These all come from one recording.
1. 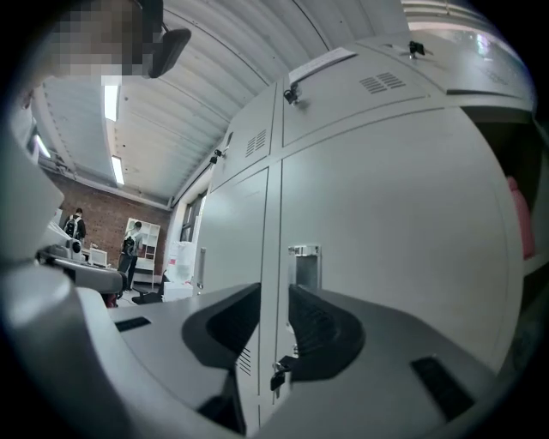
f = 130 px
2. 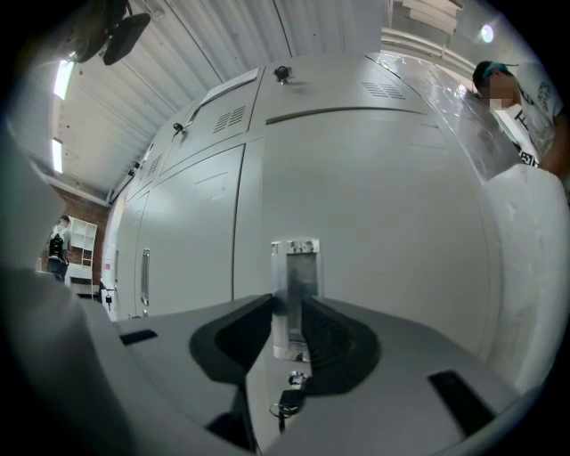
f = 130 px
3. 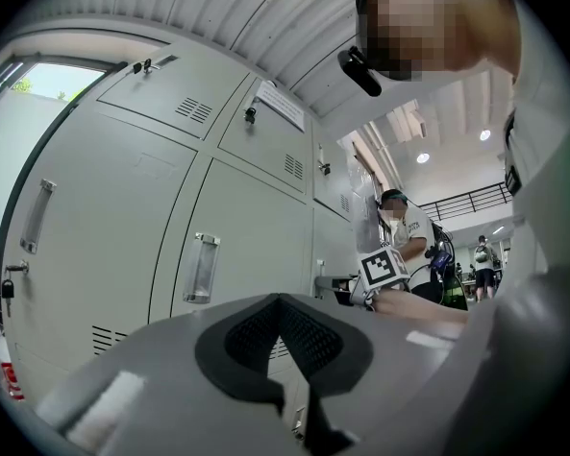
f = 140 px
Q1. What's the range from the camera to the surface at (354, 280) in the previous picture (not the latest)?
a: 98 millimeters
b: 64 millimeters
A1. a

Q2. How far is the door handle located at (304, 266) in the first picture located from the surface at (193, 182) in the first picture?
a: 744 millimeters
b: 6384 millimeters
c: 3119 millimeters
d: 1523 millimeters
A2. c

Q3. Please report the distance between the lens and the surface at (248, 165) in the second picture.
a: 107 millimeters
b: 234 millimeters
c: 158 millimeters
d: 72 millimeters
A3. c

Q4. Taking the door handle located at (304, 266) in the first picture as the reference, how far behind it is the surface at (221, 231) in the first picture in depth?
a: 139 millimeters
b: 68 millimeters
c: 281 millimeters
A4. a

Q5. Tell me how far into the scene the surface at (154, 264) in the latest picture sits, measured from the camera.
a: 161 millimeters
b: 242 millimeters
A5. a

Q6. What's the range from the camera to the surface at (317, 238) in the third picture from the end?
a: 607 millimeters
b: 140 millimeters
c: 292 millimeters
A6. b

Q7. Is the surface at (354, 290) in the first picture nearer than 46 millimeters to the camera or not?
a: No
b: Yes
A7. a

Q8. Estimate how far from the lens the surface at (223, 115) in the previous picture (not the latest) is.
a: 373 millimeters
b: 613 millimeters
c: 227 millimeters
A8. c

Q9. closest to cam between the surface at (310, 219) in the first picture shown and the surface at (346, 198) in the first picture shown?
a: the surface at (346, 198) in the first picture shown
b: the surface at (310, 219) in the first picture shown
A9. a

